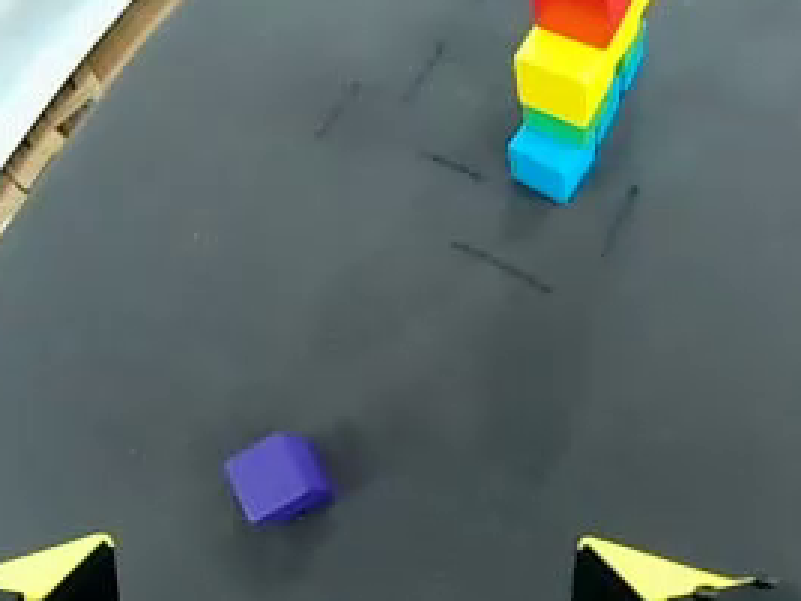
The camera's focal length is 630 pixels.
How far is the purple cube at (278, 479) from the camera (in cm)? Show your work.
Real size ≈ 3.7 cm
Edges: (262, 437), (294, 518)
Size in the image = √((294 − 262)² + (518 − 437)²) = 87 px
Depth = focal length × real size / size in the image = 630 × 3.7 / 87 = 26.8 cm
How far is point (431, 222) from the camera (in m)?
0.301
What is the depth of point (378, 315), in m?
0.296
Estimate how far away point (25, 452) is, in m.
0.338
